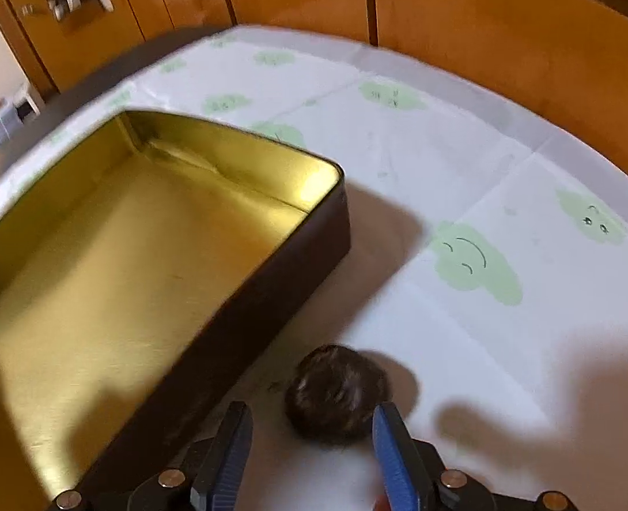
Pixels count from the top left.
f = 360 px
Need depth of point 394,129 from the camera. Use a full sentence.
Measured from the camera, point 394,129 is 0.270 m away.
Estimate depth: point 60,443. Use a full sentence.
Measured from the camera, point 60,443 is 0.151 m away.
closer to camera: point 411,275 or point 144,58? Use a full sentence.
Comparing point 411,275 with point 144,58, the nearer to the camera is point 411,275.
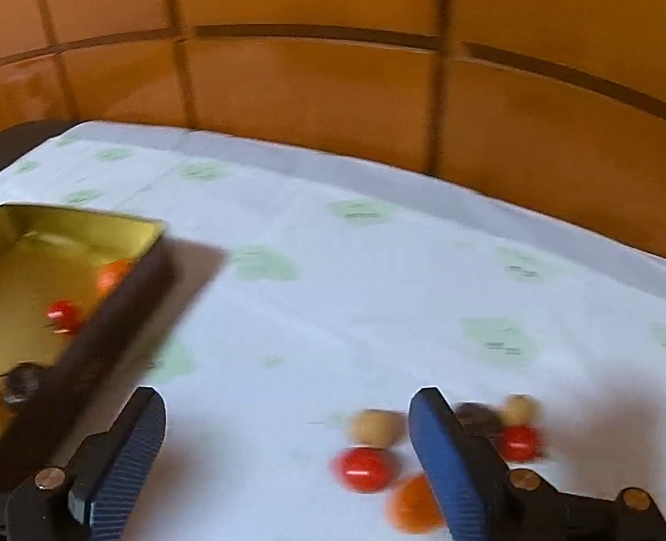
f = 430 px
Need depth of point 345,389 from the camera. Use a full sentence.
Measured from the camera, point 345,389 is 0.277 m away.
Estimate depth: point 391,418. Use a full sentence.
Measured from the camera, point 391,418 is 0.245 m away.
closer to camera: point 78,122 or point 209,420? Use a full sentence.
Comparing point 78,122 with point 209,420, the nearer to the camera is point 209,420.
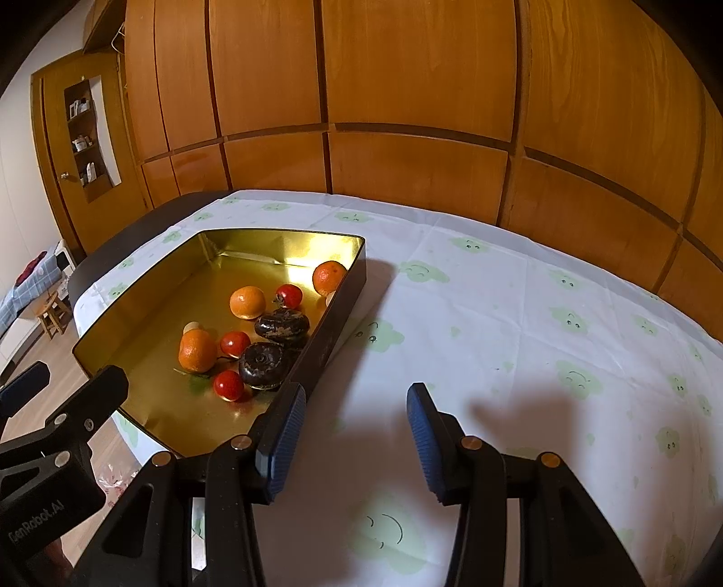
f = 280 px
Need depth of point 189,302 from the camera. Use a full sentence.
Measured from the camera, point 189,302 is 0.318 m away.
Estimate depth: point 233,363. Use a full sentence.
Measured from the camera, point 233,363 is 0.244 m away.
closer to camera: point 493,95 or point 578,266? Use a full sentence.
Comparing point 493,95 with point 578,266, the nearer to the camera is point 493,95.
